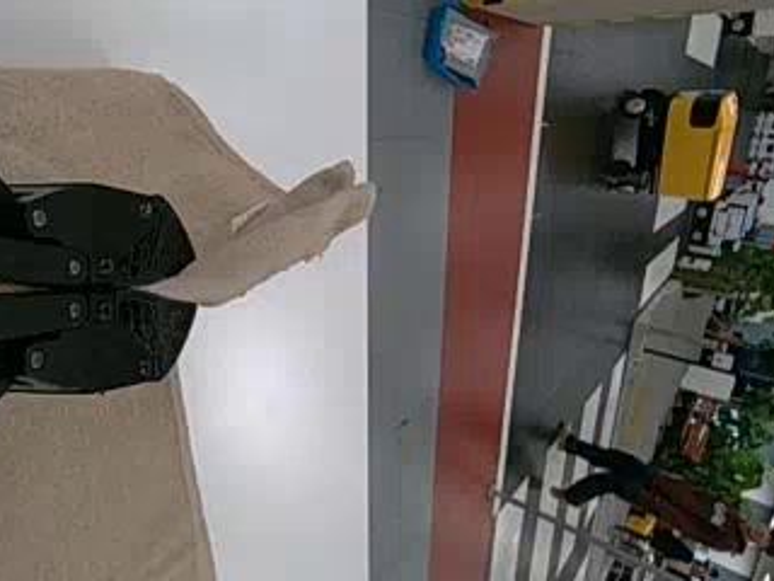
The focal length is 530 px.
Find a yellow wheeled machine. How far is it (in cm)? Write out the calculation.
Pixel: (673, 139)
Opposite edges: (667, 194), (678, 93)
Apparent span = √((678 − 667)² + (194 − 93)²) = 102 px
True span ≈ 71.3 cm
Depth = focal length × true span ÷ apparent span = 530 × 71.3 ÷ 102 = 370.5 cm
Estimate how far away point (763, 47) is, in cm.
875.2
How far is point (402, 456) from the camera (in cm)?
242.3
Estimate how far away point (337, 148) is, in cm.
50.3
